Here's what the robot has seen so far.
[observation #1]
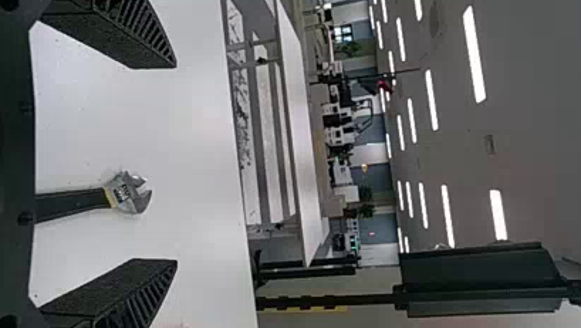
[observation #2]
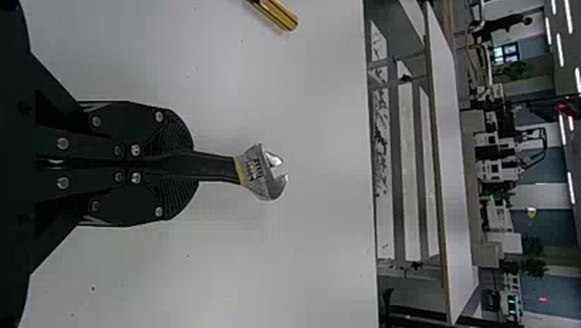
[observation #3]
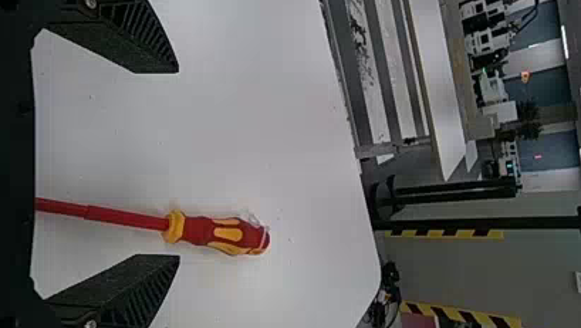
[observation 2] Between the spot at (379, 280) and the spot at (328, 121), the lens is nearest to the spot at (328, 121).
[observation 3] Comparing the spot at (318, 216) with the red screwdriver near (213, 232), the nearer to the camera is the red screwdriver near (213, 232).
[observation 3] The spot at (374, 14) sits 9 feet from the camera.
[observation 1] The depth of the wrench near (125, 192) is 1 foot.
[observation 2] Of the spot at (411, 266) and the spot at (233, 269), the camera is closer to the spot at (233, 269).
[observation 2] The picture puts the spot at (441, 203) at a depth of 4 feet.
